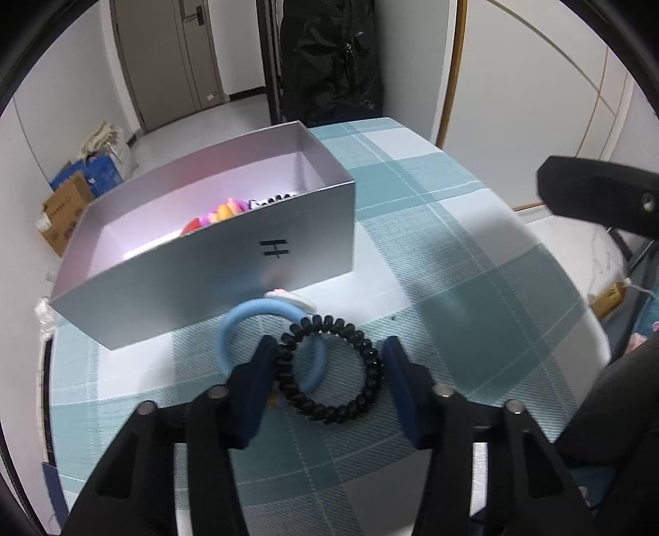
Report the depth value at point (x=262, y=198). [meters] Around 0.196 meters.
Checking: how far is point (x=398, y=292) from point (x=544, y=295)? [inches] Around 4.6 inches.
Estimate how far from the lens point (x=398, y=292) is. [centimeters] Around 14.5 centimeters.
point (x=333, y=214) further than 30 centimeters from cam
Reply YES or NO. NO.
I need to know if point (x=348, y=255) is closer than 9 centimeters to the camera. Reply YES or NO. NO.
